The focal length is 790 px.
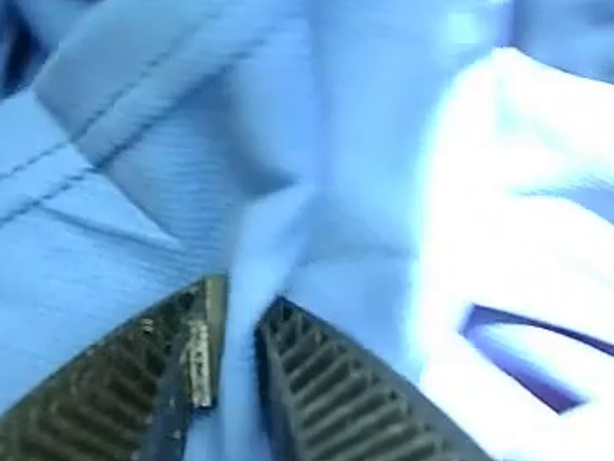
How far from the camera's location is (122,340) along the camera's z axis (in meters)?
0.111

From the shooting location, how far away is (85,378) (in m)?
0.103

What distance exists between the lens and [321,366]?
0.109 meters

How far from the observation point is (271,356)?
0.368 feet

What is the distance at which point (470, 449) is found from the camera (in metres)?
0.092

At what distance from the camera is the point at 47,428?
0.306 ft

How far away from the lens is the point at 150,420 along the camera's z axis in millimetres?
99

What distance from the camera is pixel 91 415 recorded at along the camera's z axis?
0.097 m

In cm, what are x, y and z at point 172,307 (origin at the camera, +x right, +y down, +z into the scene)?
(-2.1, 1.2, 12.1)

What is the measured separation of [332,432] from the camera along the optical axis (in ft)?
0.315

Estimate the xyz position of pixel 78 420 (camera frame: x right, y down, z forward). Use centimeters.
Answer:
(-2.7, 2.2, 9.6)
